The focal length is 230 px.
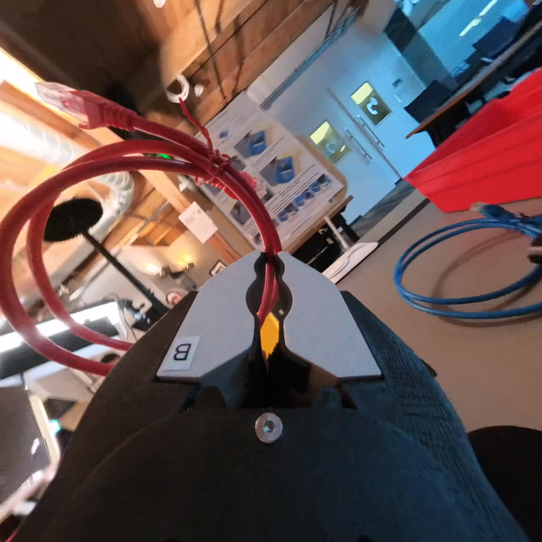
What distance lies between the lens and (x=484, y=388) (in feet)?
0.540

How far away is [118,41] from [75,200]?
2152mm

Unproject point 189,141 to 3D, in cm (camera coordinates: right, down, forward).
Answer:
(-3.9, -6.3, 11.0)

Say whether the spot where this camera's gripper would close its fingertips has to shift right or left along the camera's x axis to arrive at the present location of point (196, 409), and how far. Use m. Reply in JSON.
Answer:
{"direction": "left", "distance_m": 0.017}

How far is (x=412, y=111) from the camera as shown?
253.2 cm

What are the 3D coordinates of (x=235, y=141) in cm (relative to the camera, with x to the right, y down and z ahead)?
(-10.2, -37.3, 65.4)

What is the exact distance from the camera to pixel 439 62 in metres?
4.015

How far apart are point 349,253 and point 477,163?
0.380 metres

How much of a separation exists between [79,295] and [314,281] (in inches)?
244.67

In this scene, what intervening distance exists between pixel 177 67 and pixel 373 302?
3.593 metres

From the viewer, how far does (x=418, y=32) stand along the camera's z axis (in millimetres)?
3938

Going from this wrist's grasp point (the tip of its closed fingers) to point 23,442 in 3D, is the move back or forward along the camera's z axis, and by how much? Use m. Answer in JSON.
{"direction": "forward", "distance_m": 0.534}

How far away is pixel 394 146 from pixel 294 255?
428.9 cm

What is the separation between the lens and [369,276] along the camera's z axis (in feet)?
1.507

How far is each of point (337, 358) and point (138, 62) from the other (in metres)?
3.836

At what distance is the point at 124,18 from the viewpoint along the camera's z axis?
2.202 m

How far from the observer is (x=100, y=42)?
7.266ft

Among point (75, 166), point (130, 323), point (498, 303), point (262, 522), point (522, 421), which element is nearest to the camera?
point (262, 522)

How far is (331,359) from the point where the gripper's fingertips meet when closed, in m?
0.086

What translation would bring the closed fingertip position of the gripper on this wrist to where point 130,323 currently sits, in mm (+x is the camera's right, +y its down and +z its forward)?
(-467, 186, 614)

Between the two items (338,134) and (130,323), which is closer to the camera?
(130,323)

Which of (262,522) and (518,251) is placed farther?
(518,251)

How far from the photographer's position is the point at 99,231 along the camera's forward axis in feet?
10.388

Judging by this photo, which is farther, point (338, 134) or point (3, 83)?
point (338, 134)

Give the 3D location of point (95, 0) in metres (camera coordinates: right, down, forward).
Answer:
(-1.512, -2.336, 1.963)

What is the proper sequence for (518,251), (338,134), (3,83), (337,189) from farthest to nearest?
(338,134) → (3,83) → (337,189) → (518,251)

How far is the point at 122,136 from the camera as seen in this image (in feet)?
7.429
